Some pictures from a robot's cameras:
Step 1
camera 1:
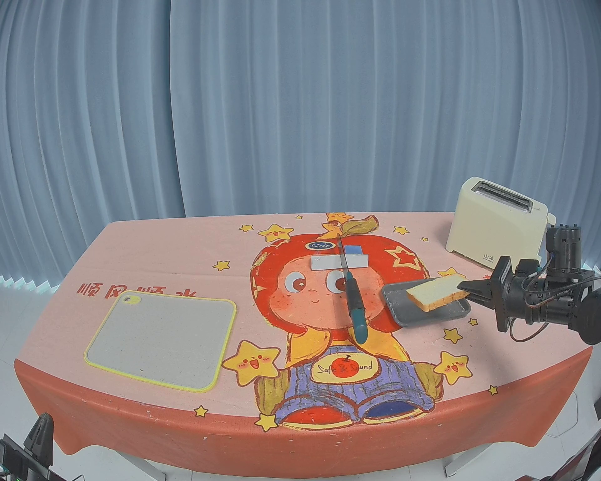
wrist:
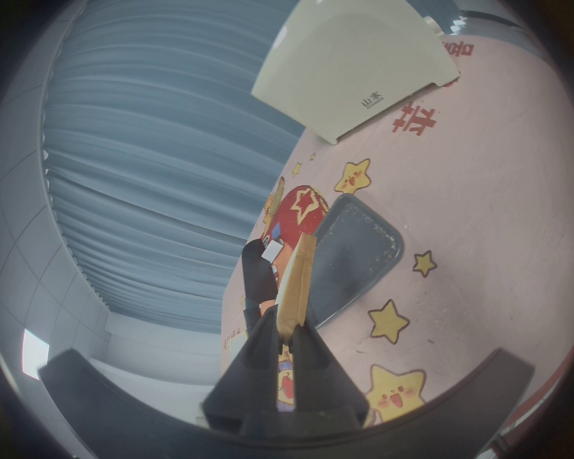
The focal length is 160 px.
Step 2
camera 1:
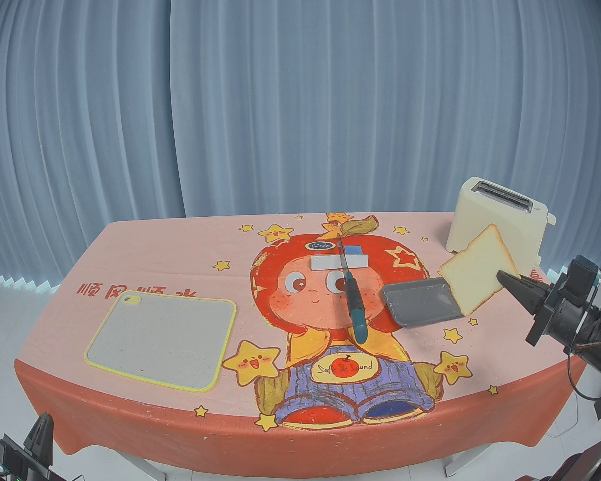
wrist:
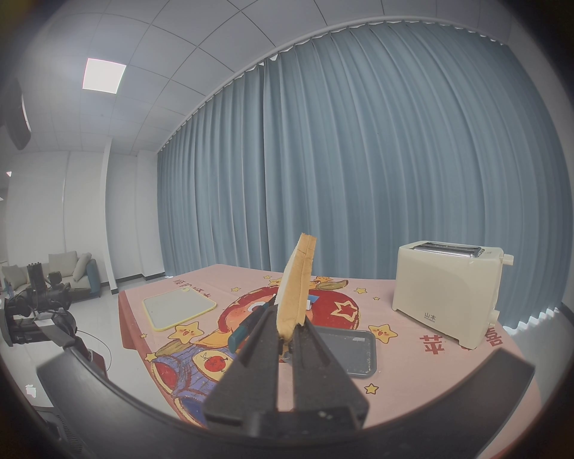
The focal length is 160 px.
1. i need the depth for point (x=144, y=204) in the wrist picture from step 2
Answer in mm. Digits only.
2607
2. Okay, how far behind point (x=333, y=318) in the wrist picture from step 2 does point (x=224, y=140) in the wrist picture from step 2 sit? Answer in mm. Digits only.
1221
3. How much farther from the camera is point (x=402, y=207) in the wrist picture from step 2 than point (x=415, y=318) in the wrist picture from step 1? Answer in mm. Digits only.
736
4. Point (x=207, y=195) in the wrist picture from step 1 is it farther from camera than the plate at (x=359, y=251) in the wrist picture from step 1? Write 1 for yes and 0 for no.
1
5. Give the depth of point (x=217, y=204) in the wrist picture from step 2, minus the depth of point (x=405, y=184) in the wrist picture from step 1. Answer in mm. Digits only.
1530
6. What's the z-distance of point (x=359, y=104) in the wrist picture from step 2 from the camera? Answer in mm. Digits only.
860
